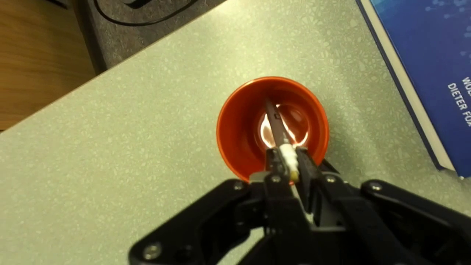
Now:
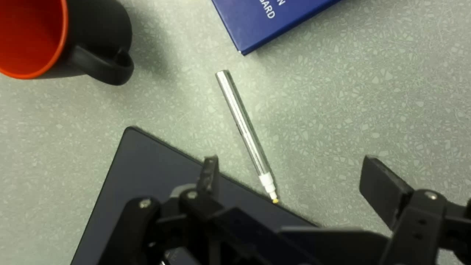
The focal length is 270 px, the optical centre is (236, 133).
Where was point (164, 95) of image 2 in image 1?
hidden
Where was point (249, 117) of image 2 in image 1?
hidden
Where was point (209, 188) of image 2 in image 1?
on the gripper
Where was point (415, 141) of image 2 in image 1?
out of view
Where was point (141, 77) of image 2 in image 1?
hidden
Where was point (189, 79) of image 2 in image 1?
hidden
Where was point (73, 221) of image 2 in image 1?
out of view
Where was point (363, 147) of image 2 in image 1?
out of view
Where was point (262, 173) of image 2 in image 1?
out of view
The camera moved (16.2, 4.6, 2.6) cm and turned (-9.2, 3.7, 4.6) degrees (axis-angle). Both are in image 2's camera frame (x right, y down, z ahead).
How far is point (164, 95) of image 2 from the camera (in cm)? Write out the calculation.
Match in image 1: hidden, so can't triangulate
Depth ≈ 26.1 cm
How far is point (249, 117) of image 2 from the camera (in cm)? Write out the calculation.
Match in image 1: hidden, so can't triangulate
Depth ≈ 24.4 cm
